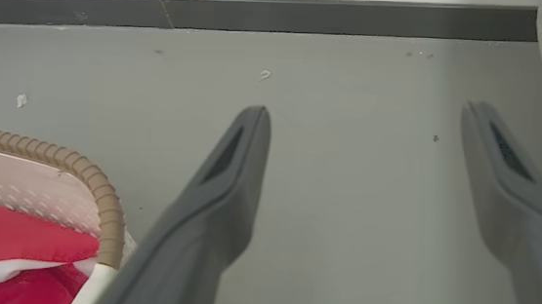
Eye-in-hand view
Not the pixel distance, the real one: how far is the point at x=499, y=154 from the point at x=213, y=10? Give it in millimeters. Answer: 464 millimeters
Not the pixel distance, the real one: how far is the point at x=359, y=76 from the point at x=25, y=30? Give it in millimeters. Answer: 391 millimeters
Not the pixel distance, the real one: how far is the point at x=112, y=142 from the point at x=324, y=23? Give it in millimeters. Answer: 238 millimeters
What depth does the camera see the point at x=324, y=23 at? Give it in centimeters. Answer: 49.3 centimeters
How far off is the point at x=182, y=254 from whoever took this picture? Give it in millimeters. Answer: 76 millimeters
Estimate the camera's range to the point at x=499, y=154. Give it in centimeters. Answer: 8.4 centimeters
